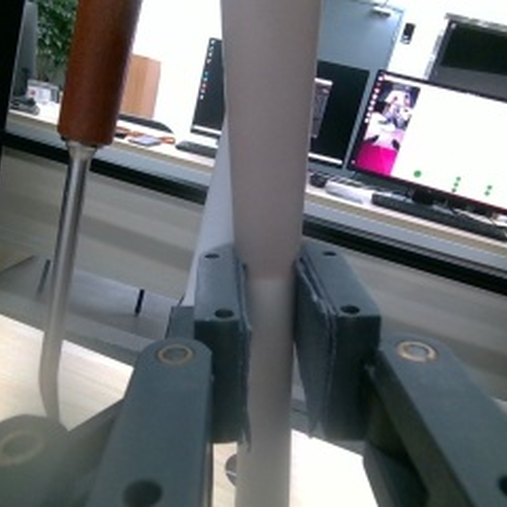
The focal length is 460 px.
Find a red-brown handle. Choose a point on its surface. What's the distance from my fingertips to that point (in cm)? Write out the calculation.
Where the fingertips would meet: at (260, 279), depth ≈ 11.2 cm
Red-brown handle: at (87, 68), depth ≈ 13.0 cm
Ahead = object depth - fingertip depth = 13.0 - 11.2 = 1.8 cm
Right of the fingertips ≈ -4.8 cm
Down from the fingertips ≈ -5.9 cm
Distance = √(ahead² + right² + down²) = √(1.8² + (-4.8)² + (-5.9)²) = 7.8 cm
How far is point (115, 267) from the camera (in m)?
1.658
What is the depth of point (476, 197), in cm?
153.8
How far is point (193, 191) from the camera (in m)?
1.129
